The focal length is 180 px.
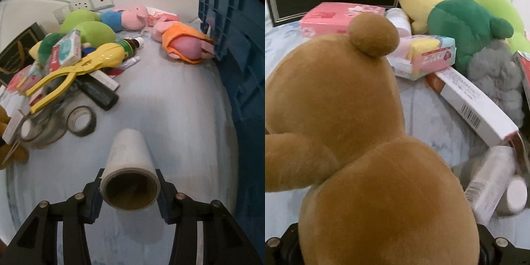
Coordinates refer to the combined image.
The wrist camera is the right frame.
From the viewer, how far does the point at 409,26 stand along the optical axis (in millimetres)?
259

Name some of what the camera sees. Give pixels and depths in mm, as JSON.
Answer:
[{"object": "plush brown bear", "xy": [343, 135], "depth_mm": 72}]

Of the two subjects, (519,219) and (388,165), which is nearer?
(388,165)

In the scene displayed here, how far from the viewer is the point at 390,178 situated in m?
0.069

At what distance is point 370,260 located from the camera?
0.055 m

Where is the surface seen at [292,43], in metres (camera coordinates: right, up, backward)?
(-0.173, 0.159, -0.242)

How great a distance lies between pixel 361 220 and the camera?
6.2cm

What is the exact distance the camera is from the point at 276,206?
0.136m

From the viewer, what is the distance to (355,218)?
62mm

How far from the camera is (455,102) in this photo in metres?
0.212

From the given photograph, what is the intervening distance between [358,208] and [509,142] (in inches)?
7.25

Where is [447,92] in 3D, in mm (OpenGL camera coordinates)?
(63, 51, -218)

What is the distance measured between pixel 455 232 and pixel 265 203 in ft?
0.572

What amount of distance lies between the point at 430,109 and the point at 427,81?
0.046 m

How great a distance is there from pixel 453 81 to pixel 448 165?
4.15 inches

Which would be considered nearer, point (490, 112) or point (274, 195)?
point (274, 195)

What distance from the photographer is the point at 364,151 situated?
3.01 inches

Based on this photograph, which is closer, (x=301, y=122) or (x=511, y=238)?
(x=301, y=122)
